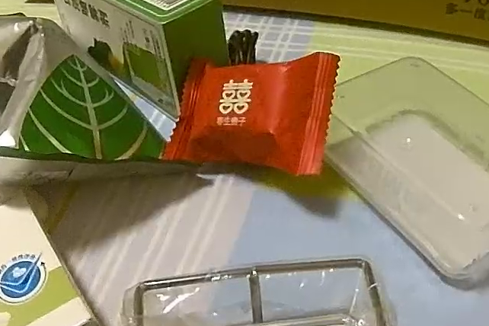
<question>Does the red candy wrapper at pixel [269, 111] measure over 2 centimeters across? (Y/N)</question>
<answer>Y.</answer>
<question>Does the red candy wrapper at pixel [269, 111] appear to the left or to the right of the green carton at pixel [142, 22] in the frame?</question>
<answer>right</answer>
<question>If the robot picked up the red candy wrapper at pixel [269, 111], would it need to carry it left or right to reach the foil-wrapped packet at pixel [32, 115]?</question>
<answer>left</answer>
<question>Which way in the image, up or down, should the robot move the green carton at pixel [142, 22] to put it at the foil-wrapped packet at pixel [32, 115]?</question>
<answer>down</answer>
